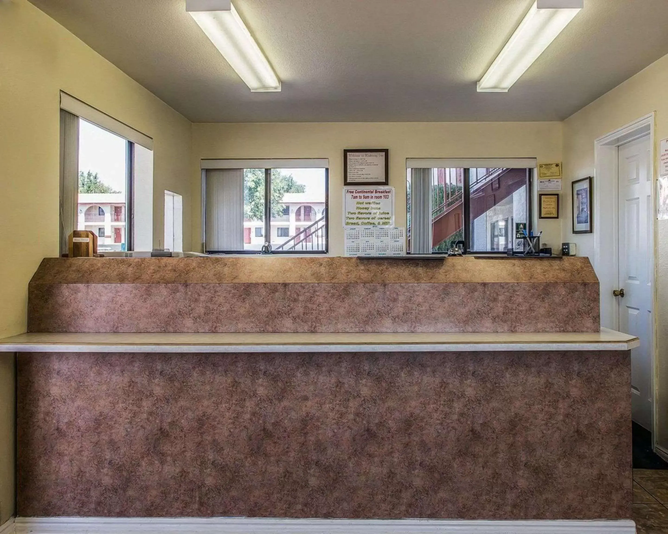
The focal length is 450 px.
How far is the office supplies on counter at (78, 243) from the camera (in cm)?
249.8
